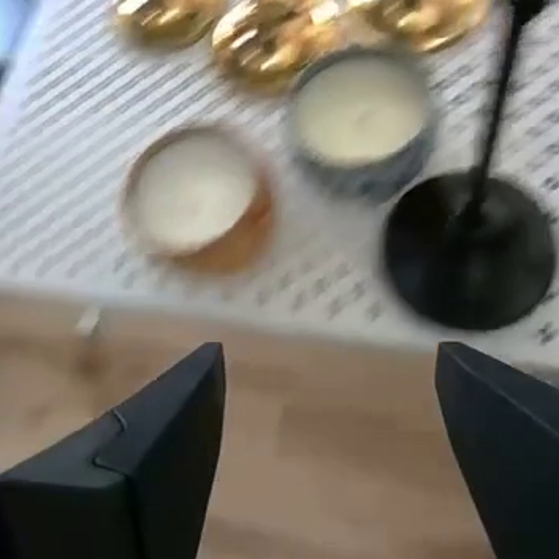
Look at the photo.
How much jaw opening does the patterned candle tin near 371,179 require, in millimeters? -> 59
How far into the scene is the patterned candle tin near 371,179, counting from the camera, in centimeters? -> 20.2
